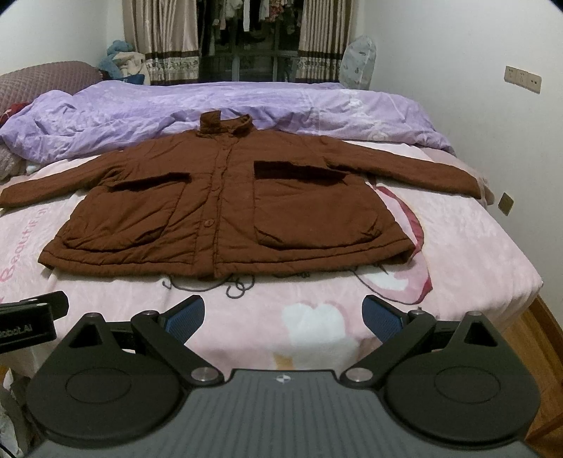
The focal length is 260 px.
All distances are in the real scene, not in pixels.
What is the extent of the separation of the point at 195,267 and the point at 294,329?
131 millimetres

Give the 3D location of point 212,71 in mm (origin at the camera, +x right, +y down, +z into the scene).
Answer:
(-1035, -2378, 3198)

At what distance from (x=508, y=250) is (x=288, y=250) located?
0.447m

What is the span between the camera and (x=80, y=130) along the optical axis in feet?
2.377

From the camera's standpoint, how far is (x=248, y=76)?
3502mm

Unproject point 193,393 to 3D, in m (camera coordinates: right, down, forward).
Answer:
(-0.020, 0.036, 0.049)

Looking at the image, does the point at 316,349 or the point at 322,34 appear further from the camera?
the point at 322,34

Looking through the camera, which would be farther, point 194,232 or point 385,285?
point 194,232

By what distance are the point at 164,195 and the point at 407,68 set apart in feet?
7.170

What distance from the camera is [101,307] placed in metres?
0.248

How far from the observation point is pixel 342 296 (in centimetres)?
28.0

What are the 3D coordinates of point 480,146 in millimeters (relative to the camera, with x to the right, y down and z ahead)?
(1127, -506, 1118)

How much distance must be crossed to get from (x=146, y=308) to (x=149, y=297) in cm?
1.5

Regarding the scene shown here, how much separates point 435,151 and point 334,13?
2328mm

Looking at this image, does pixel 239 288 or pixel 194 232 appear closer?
pixel 239 288

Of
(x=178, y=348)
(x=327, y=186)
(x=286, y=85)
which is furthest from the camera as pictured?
(x=286, y=85)

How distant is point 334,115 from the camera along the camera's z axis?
2.577 feet

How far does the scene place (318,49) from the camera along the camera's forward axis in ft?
7.289

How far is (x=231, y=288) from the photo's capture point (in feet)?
0.937

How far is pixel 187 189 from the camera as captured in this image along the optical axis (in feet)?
1.373

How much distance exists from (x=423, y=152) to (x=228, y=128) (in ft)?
2.002

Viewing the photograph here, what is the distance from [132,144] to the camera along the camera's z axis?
684 millimetres

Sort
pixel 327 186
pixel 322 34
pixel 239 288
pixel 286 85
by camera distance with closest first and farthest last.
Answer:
pixel 239 288 < pixel 327 186 < pixel 286 85 < pixel 322 34
